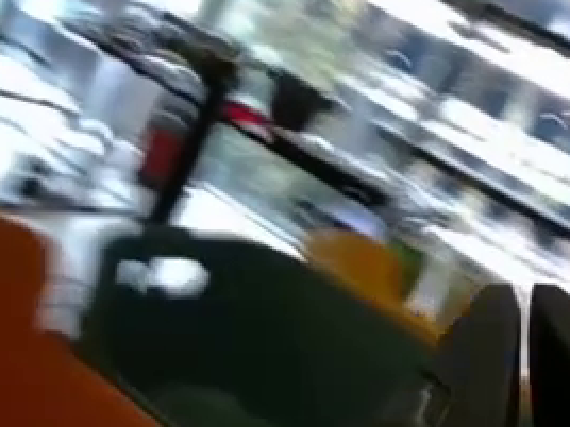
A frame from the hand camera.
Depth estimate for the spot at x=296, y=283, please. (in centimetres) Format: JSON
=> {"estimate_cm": 54.0}
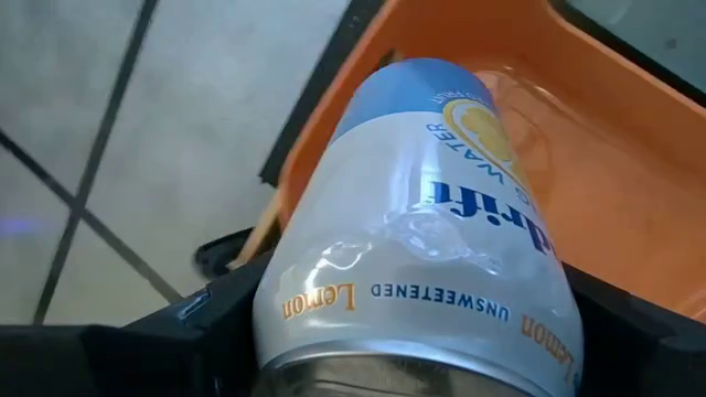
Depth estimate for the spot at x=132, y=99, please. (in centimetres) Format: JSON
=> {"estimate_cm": 137.0}
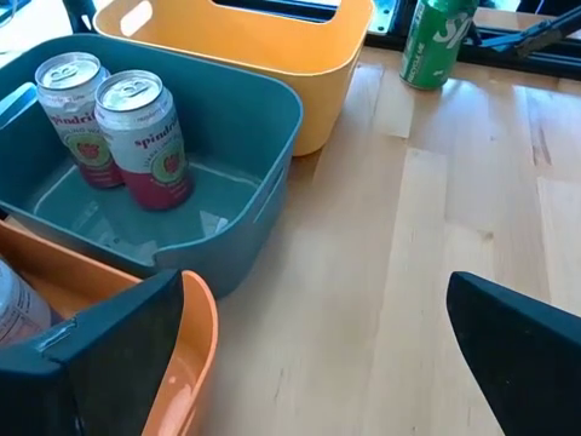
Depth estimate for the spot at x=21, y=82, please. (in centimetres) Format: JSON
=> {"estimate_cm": 35.9}
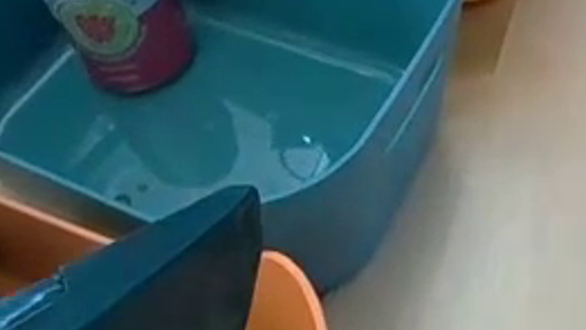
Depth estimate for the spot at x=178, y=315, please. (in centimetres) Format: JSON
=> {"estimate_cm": 8.6}
